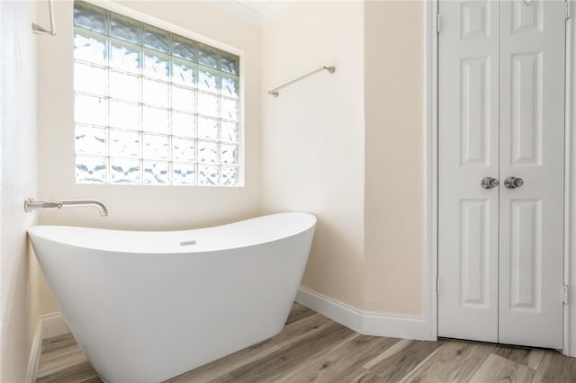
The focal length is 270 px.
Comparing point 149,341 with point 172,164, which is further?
point 172,164

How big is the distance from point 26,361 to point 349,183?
5.67ft

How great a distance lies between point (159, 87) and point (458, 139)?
2086mm

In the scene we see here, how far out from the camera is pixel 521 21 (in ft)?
4.67

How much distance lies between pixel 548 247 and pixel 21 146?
2.40 meters

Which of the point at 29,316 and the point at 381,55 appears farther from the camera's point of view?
the point at 381,55

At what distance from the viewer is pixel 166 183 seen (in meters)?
2.11

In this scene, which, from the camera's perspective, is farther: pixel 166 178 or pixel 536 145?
pixel 166 178

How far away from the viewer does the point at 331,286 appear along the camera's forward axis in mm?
1849

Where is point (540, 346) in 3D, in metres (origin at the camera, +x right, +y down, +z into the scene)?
(1.32, 0.81, 1.42)

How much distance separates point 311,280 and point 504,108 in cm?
158

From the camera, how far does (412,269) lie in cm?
158

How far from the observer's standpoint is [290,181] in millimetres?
2229

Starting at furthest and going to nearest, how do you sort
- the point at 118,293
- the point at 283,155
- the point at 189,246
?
1. the point at 283,155
2. the point at 189,246
3. the point at 118,293

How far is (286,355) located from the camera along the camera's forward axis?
4.64 ft

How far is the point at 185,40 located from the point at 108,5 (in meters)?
0.54

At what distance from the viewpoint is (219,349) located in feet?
4.38

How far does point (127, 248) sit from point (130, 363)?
75 centimetres

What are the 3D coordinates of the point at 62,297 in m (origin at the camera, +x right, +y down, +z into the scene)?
(-0.85, 0.40, 1.03)

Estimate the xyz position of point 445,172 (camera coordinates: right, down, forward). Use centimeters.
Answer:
(89, -11, 153)

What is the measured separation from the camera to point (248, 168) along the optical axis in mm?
2490

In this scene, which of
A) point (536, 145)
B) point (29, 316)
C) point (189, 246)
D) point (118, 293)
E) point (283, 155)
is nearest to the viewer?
point (118, 293)

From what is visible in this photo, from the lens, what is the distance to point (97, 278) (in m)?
0.97
